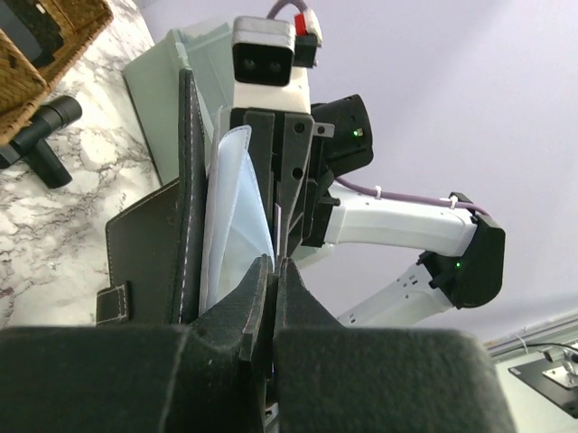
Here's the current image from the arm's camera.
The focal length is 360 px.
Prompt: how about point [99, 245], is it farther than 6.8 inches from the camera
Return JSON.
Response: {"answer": true}

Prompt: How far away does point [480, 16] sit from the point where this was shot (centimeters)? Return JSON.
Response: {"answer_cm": 73.7}

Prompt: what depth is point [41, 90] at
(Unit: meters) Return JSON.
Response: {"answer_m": 0.276}

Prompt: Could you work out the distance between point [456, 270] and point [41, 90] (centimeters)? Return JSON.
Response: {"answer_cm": 45.7}

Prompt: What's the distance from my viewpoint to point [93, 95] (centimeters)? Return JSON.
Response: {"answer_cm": 45.9}

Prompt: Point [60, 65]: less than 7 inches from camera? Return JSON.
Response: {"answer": false}

